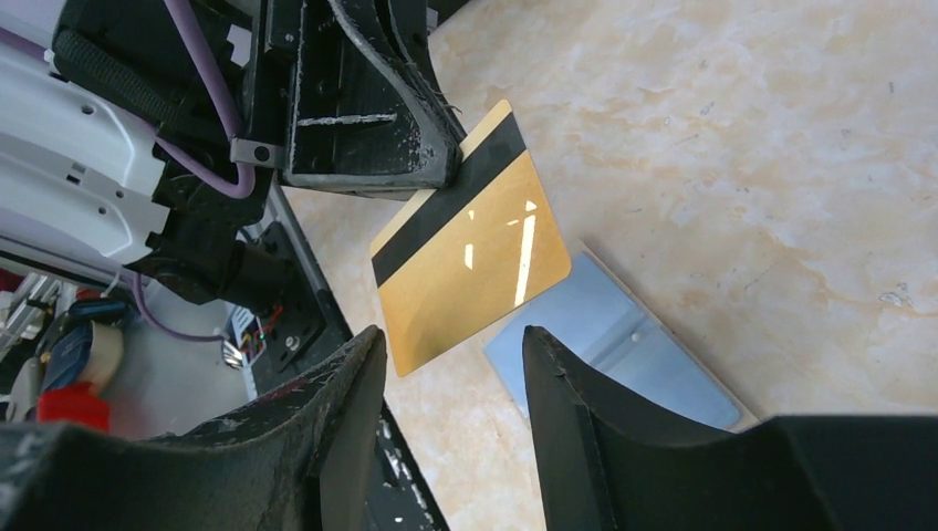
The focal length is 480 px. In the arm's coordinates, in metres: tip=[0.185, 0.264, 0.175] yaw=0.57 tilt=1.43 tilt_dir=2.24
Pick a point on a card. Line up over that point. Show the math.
Card: at (470, 266)
Where the gripper would land: (456, 334)
Error right in the picture ≈ 0.015 m
Error up in the picture ≈ 0.012 m
Picture right, in the arm's axes = (cos(yaw), sin(yaw)) = (cos(0.57), sin(0.57)) = (0.842, 0.540)
Picture up, in the arm's axes = (-sin(yaw), cos(yaw)) = (-0.540, 0.842)
Move = error right × picture right + error up × picture up = 0.015 × (0.842, 0.540) + 0.012 × (-0.540, 0.842) = (0.006, 0.018) m
New position = tip + move = (0.185, 0.264) + (0.006, 0.018) = (0.191, 0.282) m
Distance to move = √(0.006² + 0.018²) = 0.019 m
Lined up to begin with (within 0.02 m)? 0.019 < 0.02, so yes
